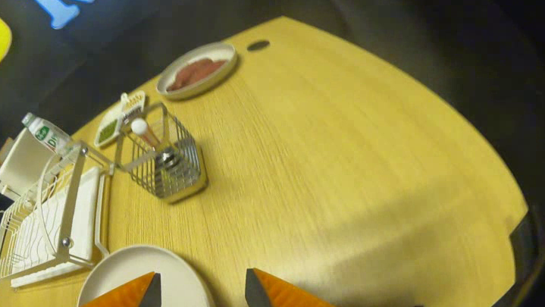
Query: Which has more distance from the camera: the basket @ (x=166, y=161) or the plate @ (x=173, y=305)? Return JSON.
Result: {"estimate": "basket"}
Query: What's the difference between how far the surface at (x=304, y=18) is and how far the desk @ (x=333, y=184) is from the camera (inches)? Return JSON.
Result: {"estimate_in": 21.0}
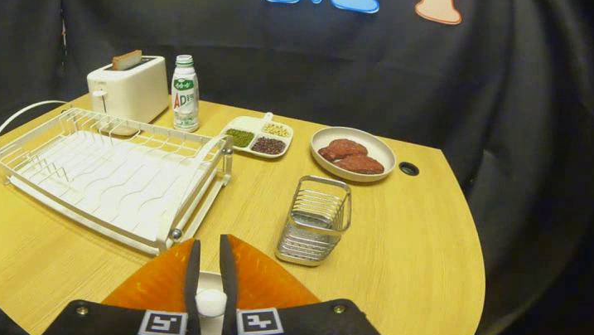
Query: Which has more distance from the camera: the toaster @ (x=127, y=87) or the divided snack tray @ (x=258, y=137)? Return JSON.
Result: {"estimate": "divided snack tray"}
Query: What's the difference between how far the bottle @ (x=185, y=93) is and how far the wooden table @ (x=406, y=254) is from the camera (inches)? Return JSON.
Result: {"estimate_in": 5.2}
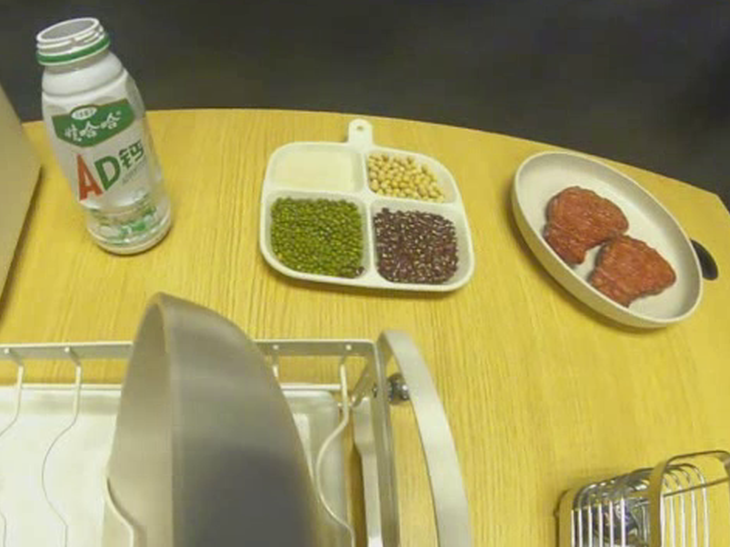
Query: Which has more distance from the camera: the milk bottle @ (x=101, y=140) or the oval dish @ (x=609, y=240)? Return JSON.
Result: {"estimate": "oval dish"}
Query: What's the difference between how far the wooden table @ (x=572, y=394) is and how far the surface at (x=453, y=529) is from the camera (inches)? Return JSON.
Result: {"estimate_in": 7.8}
